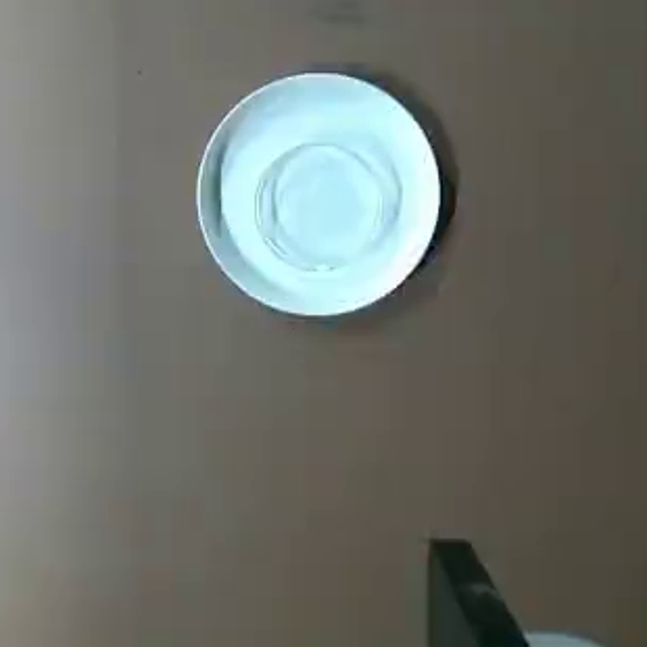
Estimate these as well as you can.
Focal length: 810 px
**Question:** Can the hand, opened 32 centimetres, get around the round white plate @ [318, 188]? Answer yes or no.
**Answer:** Yes

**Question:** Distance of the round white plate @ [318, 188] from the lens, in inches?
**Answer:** Approx. 24.8 inches

